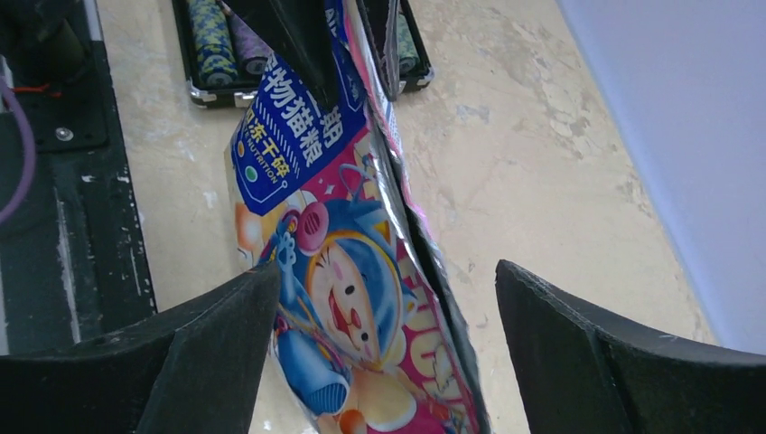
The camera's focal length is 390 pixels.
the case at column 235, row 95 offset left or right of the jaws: Left 17 cm.
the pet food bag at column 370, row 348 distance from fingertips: 7 cm.
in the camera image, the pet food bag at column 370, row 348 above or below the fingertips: Below.
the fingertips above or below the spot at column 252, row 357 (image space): Above.
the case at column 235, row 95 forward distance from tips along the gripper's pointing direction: 31 cm.
